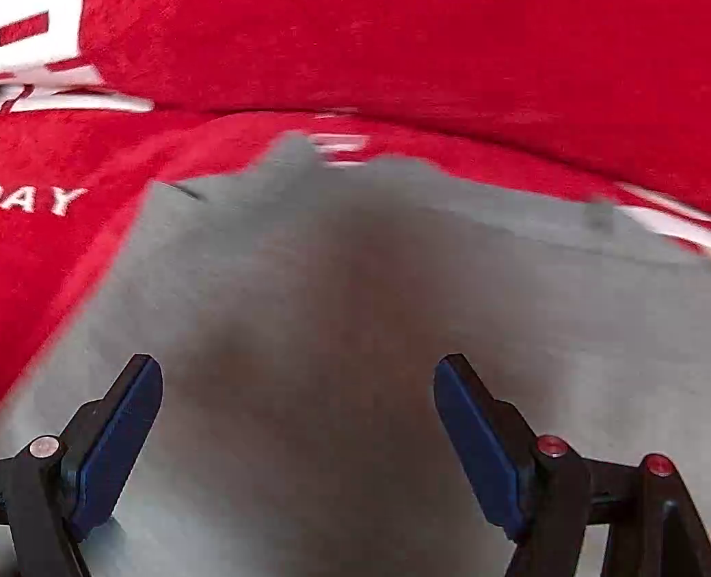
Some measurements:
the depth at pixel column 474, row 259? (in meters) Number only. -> 0.207
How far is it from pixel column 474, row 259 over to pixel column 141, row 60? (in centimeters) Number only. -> 25.3
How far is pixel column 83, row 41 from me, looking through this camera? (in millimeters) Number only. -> 221
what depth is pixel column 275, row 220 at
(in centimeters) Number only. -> 21.5
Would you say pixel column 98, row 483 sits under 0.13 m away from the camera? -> yes
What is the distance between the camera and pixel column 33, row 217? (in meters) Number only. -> 0.242
